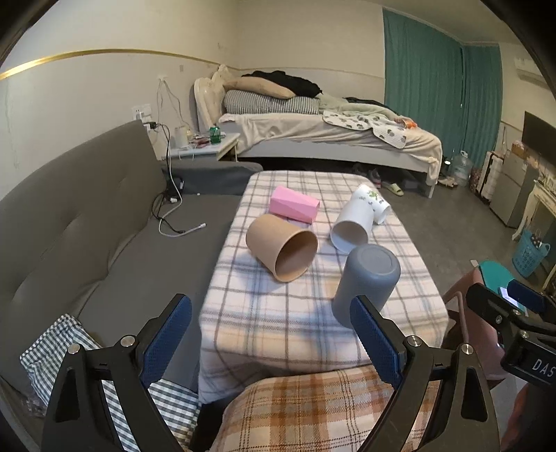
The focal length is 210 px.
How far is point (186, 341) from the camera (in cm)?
45.7
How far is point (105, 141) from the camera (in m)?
0.598
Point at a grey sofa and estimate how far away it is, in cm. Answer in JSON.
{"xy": [87, 223], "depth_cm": 53.8}
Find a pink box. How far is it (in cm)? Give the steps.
Location: (294, 208)
Endpoints: (270, 197), (317, 213)
Apparent size = √((317 − 270)² + (213 − 197)²) = 50 px
Actual size ≈ 10.3 cm
Distance from the camera = focal length × actual size ÷ apparent size = 210 × 10.3 ÷ 50 = 43.3 cm
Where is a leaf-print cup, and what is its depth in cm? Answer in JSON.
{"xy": [374, 205], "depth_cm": 42.4}
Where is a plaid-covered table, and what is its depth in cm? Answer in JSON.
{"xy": [278, 313], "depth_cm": 28.6}
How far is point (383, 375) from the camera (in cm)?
6.5
